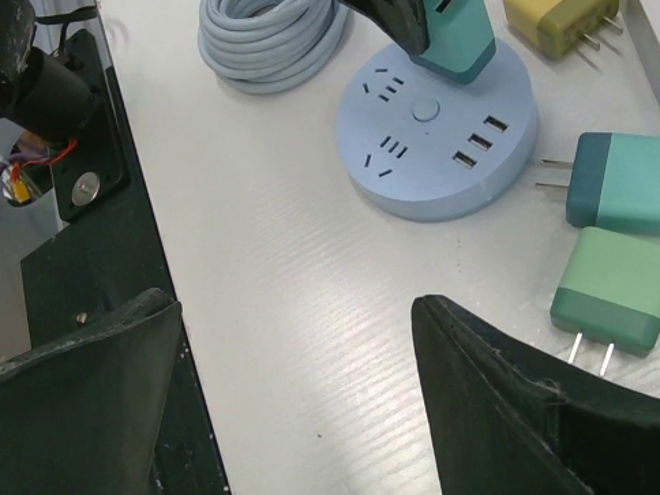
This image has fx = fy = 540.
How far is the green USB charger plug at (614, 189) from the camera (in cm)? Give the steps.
Real size ~ 4.4 cm
Edges: (611, 229), (619, 134)
Size in the image = sqrt((619 - 611)**2 + (229 - 134)**2) = 95 px
Depth = focal length * real size / size in the image = 540 * 4.4 / 95 = 25.0 cm
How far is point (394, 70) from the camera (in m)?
0.306
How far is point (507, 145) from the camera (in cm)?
26.2
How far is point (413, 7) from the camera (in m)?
0.219
